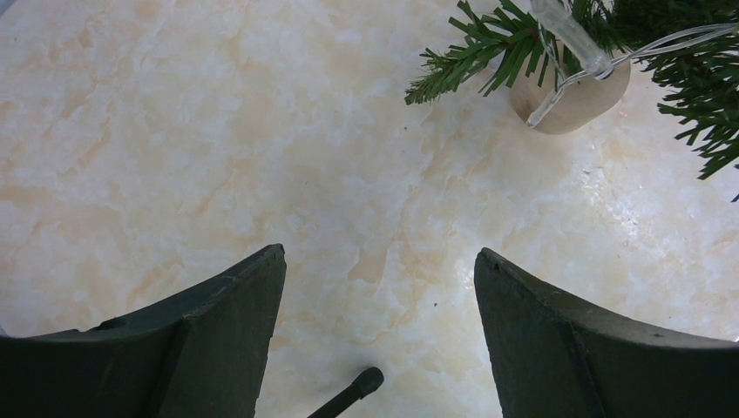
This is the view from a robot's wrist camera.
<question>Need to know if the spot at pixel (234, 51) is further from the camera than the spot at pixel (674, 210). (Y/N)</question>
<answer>Y</answer>
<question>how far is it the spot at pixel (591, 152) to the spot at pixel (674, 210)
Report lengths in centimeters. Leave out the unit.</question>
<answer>8</answer>
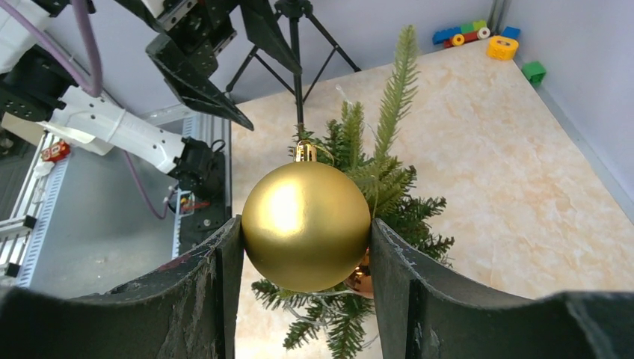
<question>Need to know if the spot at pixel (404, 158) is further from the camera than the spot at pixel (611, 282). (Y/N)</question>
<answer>Y</answer>
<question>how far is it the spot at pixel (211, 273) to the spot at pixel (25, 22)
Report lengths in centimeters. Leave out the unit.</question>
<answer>41</answer>
